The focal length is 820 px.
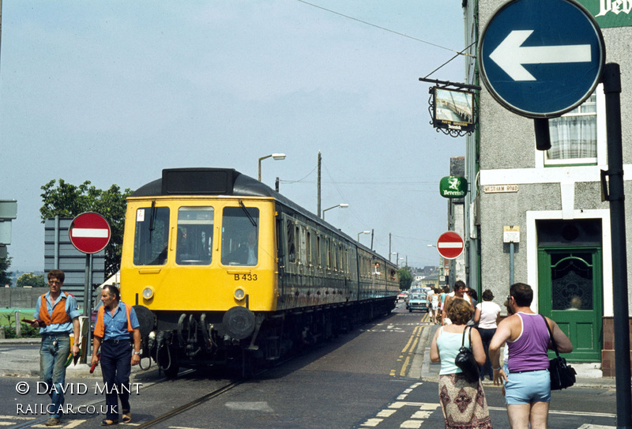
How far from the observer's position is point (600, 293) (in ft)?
52.3

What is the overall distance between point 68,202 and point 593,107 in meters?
41.7

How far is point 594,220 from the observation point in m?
16.1

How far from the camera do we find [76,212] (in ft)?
171

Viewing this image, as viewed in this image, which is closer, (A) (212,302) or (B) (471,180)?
(A) (212,302)

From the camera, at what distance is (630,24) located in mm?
15930

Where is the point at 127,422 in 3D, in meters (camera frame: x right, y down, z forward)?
(-2.11, 2.33, 9.18)

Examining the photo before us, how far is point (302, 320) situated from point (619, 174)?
588 inches

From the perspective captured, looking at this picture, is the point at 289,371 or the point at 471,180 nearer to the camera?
the point at 289,371

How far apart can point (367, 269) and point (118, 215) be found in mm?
24073

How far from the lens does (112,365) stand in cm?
948

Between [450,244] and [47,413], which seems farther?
[450,244]

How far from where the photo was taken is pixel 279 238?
14633mm

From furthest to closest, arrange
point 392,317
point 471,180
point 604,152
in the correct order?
1. point 392,317
2. point 471,180
3. point 604,152

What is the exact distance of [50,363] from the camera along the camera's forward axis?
31.0 ft

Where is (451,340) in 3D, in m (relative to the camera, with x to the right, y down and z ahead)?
(1.15, 1.07, 6.97)

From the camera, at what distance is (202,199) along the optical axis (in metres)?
14.2

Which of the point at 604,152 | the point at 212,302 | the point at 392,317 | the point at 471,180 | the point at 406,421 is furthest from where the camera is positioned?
the point at 392,317

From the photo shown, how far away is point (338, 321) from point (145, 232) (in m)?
13.3

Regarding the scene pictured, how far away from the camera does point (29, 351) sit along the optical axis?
1969 centimetres

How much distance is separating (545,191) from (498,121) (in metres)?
1.71

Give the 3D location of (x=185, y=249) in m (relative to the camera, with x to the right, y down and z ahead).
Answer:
(-2.24, 0.60, 14.06)

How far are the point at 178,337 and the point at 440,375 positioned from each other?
23.8ft
